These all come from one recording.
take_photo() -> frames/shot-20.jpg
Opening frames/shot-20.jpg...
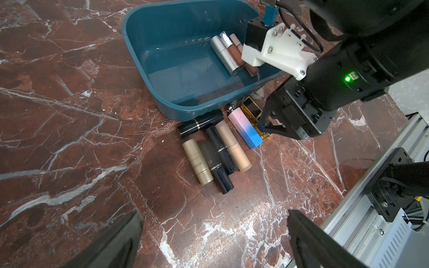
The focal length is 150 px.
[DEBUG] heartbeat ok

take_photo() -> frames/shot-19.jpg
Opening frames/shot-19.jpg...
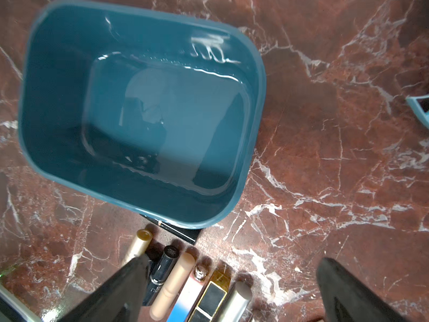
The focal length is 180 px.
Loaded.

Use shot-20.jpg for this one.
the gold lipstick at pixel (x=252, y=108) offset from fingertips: Right by 71 millimeters, up by 1 millimeter and forward by 201 millimeters
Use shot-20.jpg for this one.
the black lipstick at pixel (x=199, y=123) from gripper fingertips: 154 millimeters
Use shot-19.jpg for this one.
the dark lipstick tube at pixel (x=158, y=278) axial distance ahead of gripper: 76 millimeters
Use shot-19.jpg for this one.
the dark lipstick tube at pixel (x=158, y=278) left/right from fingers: Left by 93 millimeters
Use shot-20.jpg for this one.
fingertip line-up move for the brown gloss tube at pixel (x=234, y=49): Right by 42 millimeters and up by 91 millimeters
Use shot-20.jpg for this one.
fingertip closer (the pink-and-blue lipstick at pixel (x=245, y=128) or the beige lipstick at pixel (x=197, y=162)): The beige lipstick
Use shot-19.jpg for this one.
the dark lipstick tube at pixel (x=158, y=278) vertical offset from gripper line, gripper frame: Down by 132 millimeters
